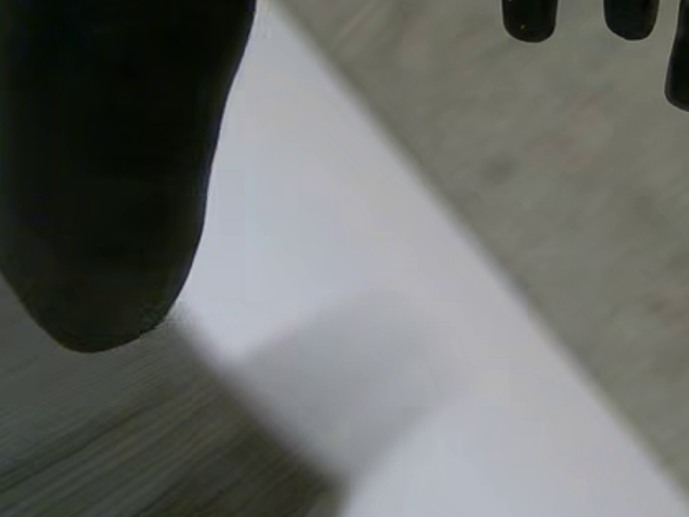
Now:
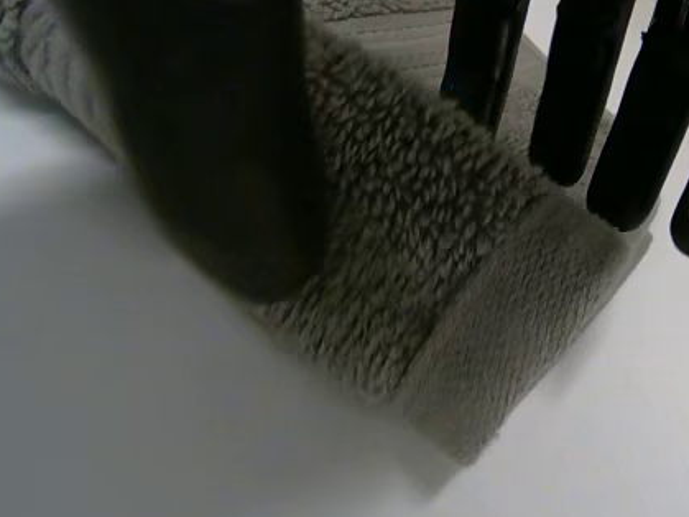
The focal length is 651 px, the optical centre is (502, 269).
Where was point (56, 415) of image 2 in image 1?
out of view
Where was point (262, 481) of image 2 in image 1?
out of view
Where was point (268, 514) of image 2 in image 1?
out of view
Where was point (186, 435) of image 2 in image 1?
out of view
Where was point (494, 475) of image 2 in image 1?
out of view
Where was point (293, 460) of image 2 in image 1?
out of view
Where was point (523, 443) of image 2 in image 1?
out of view
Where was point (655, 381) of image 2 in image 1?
out of view
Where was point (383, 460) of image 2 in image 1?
out of view
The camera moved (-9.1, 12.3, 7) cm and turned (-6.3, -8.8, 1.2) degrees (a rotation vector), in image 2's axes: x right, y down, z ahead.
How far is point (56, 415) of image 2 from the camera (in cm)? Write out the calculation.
Match in image 1: out of view, so can't triangulate
Estimated depth ≈ 9.6 cm
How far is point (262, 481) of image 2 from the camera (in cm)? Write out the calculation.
Match in image 1: out of view, so can't triangulate
Estimated depth ≈ 11.0 cm
